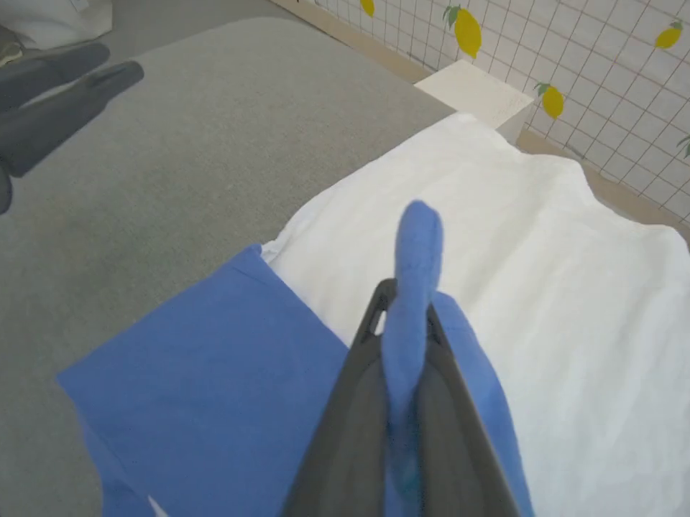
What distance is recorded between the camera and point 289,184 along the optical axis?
1.040 ft

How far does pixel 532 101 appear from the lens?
77.4cm

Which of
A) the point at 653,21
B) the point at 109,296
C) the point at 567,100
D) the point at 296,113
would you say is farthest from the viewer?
the point at 567,100

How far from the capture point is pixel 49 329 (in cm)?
25.1

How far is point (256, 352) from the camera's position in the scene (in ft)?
0.73

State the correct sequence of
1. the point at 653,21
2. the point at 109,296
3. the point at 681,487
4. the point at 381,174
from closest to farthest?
the point at 681,487 < the point at 109,296 < the point at 381,174 < the point at 653,21

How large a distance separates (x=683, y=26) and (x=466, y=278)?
2.180ft

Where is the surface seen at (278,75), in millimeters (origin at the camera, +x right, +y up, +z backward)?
(-77, 216, -424)

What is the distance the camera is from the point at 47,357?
0.791 feet

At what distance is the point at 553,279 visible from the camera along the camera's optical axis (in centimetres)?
25.7

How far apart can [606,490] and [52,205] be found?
1.461 ft

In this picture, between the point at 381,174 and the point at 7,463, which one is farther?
the point at 381,174

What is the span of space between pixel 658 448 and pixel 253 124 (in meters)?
0.42

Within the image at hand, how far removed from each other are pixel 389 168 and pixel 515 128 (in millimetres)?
654

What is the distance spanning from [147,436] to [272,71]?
0.39 meters

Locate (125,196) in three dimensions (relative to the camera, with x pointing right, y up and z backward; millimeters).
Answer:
(-182, 52, -314)

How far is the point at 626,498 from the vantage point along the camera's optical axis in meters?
0.18

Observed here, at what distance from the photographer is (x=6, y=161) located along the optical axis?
17.4 cm

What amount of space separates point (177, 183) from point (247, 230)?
0.280ft

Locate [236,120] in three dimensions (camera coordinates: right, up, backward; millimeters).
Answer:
(-108, 139, -370)

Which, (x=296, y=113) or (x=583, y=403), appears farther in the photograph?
(x=296, y=113)

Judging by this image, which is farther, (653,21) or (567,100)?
(567,100)

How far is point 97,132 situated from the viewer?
36.2cm
